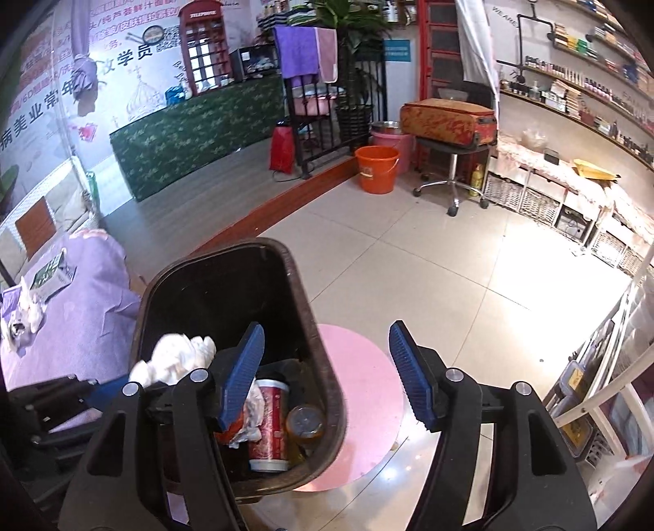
<question>Find the pink mat and give the pixel.</question>
<answer>column 360, row 404</answer>
<question>Locate any bin and estimate the distance from the camera (mm).</question>
<answer>column 314, row 339, 209 mm</answer>
<question>The orange bucket at pixel column 376, row 169 and the point at column 336, row 152: distance?</question>
<answer>approx. 458 mm</answer>
<question>Looking at this photo, what's the depth of the point at column 400, row 251?</question>
<answer>approx. 1165 mm</answer>
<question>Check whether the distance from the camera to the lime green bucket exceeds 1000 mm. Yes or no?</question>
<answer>can't see any lime green bucket</answer>
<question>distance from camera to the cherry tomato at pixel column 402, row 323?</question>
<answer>no cherry tomato visible</answer>
